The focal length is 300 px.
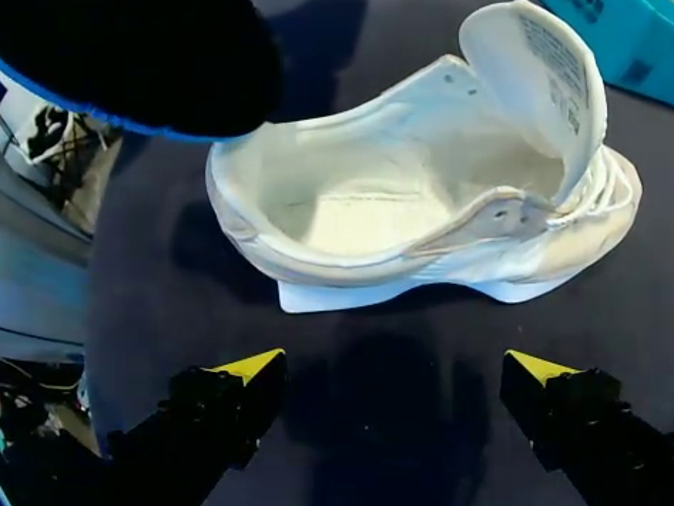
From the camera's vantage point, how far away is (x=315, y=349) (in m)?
0.197

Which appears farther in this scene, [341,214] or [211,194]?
[341,214]

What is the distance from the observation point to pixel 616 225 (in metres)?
0.128

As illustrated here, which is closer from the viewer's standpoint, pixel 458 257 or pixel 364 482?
pixel 458 257

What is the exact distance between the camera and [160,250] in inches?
9.58

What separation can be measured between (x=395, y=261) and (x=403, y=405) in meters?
0.117

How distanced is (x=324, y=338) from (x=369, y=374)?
39 mm

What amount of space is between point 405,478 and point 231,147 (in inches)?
8.58

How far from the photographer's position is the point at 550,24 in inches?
1.92

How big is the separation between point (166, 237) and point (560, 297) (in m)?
0.334

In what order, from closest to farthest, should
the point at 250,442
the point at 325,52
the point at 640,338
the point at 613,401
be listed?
the point at 613,401 < the point at 250,442 < the point at 640,338 < the point at 325,52

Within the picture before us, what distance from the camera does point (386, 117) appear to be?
0.458ft

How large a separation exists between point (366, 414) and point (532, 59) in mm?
211

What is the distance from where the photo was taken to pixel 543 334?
170mm

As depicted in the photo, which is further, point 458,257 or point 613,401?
point 458,257

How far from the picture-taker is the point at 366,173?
0.567 ft

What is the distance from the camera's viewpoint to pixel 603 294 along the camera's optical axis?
0.544ft

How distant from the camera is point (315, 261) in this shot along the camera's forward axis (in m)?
0.120

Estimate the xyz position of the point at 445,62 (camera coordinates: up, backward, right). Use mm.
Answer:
(84, -105, 43)

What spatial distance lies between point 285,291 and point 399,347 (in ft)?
0.268

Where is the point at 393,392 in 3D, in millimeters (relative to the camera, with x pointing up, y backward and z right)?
(-92, -180, 34)

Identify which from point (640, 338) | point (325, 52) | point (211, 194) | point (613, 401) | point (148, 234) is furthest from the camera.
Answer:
point (325, 52)

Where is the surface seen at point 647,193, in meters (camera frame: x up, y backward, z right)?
(0.062, -0.176, 0.311)
